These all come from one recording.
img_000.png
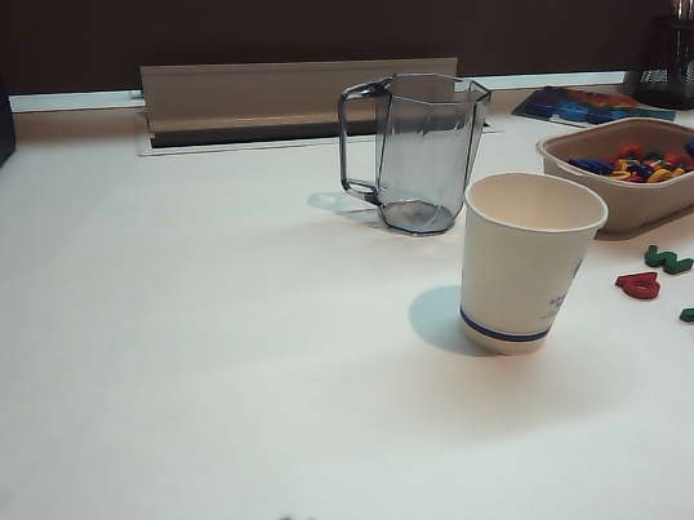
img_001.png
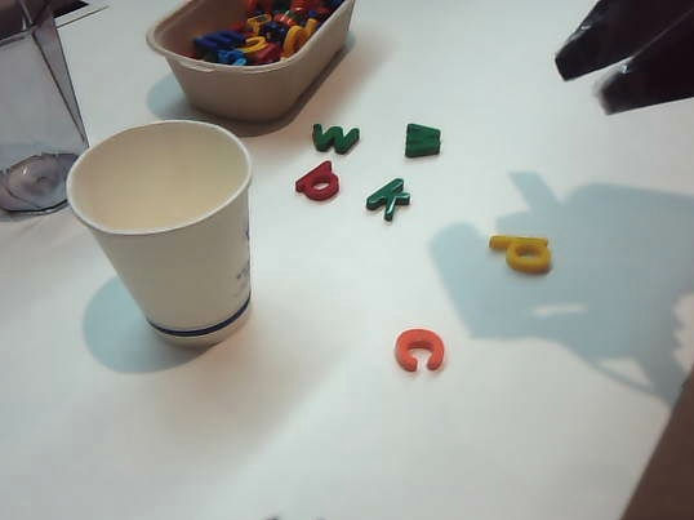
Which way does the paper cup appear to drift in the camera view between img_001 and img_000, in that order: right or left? right
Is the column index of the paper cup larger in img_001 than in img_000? no
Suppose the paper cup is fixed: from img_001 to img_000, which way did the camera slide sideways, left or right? left
